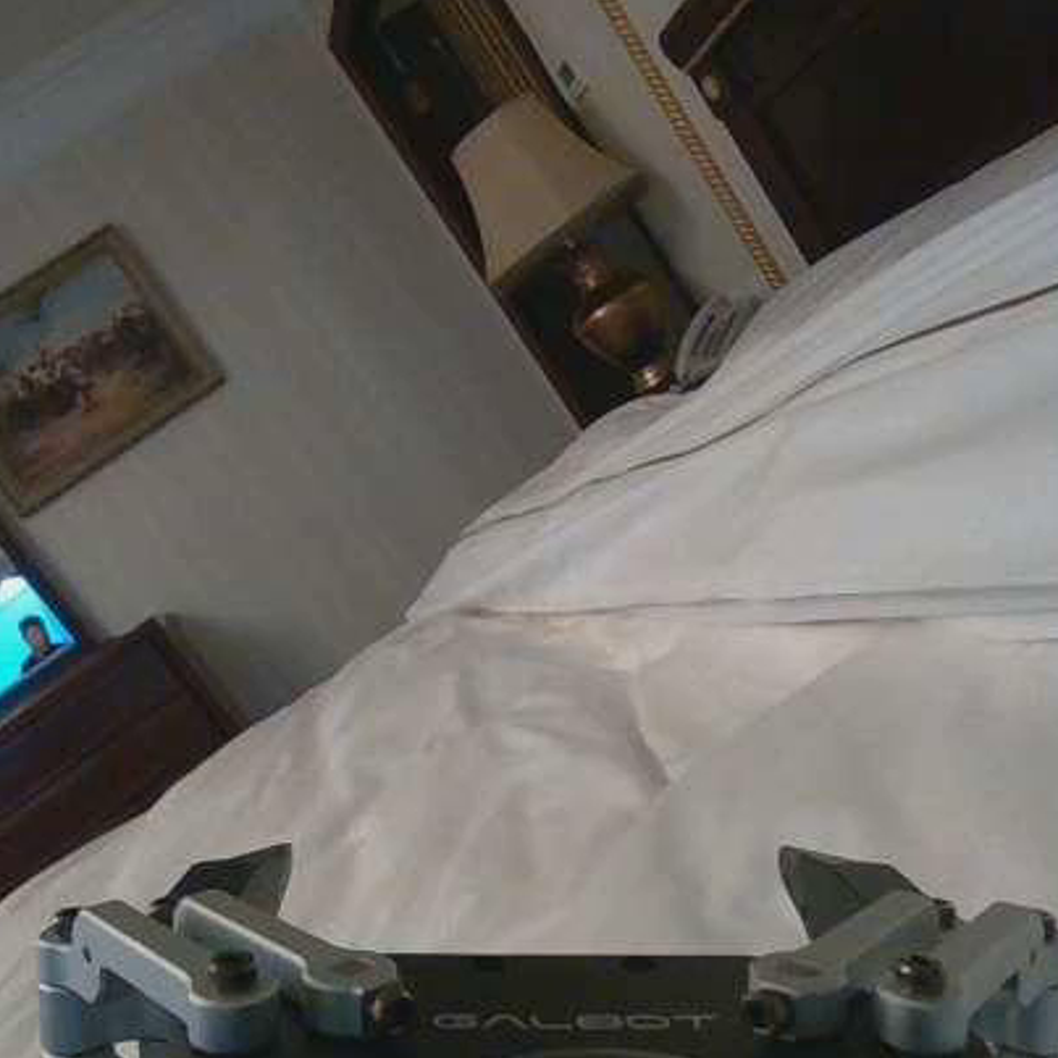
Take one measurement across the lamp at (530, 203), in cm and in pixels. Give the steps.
Actual size ≈ 60.4 cm
Edges: (455, 148), (669, 305)
Size in the image = sqrt((669 - 455)^2 + (305 - 148)^2) = 265 px
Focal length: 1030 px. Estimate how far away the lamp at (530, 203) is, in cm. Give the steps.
Depth = focal length * actual size / size in the image = 1030 * 60.4 / 265 = 234.8 cm
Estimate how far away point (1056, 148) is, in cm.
117.7
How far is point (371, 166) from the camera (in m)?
3.532
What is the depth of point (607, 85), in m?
2.254
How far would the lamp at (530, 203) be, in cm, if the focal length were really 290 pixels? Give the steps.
Depth = focal length * actual size / size in the image = 290 * 60.4 / 265 = 66.1 cm
